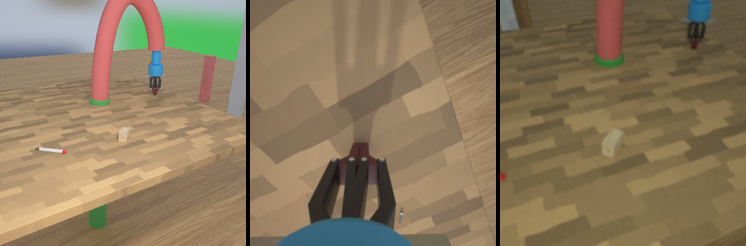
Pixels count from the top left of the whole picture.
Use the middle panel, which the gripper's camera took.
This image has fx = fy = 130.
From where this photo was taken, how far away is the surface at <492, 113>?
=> ~86.3 cm
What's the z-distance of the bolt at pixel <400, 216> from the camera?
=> ~19.6 cm
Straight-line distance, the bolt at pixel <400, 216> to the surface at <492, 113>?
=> ~101.5 cm
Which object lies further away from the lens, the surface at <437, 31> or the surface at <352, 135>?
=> The surface at <437, 31>
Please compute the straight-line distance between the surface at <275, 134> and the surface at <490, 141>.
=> ~124.2 cm
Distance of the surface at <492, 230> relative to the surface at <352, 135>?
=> ~205.7 cm
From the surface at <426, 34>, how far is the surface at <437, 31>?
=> ~73.3 cm
